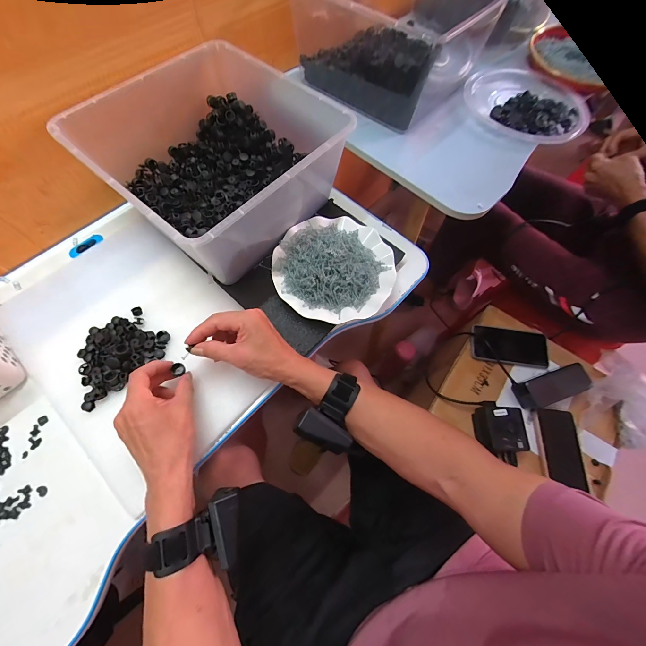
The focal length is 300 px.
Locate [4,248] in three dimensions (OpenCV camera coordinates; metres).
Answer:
(-0.494, -0.115, 0.459)

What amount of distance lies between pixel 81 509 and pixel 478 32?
1.042 m

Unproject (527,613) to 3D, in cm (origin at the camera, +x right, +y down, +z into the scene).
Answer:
(16.5, 23.5, 23.9)

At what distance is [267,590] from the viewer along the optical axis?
0.414 m

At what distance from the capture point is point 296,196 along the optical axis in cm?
47.7

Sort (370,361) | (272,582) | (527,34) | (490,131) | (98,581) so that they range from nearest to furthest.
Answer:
1. (98,581)
2. (272,582)
3. (490,131)
4. (527,34)
5. (370,361)

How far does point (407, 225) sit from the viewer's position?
665 millimetres

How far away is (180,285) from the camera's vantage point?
465 millimetres

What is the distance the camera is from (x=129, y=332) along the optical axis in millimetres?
418

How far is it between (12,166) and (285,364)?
461mm

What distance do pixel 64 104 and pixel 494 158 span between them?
2.263ft

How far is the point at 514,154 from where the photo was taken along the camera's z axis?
1.853ft

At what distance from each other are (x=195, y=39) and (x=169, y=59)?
5.6 centimetres

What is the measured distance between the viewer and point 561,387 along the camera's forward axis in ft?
1.988

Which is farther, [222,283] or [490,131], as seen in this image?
[490,131]

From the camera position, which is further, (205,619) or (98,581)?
(98,581)

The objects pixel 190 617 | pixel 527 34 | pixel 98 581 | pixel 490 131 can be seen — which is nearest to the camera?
pixel 190 617

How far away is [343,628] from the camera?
0.390 meters

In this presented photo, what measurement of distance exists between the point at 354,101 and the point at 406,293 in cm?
38.8

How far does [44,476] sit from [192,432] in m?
0.207

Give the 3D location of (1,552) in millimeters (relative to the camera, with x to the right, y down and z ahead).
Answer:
(-364, 260, 335)

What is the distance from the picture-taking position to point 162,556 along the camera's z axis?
273 mm

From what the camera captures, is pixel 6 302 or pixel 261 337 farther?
pixel 6 302
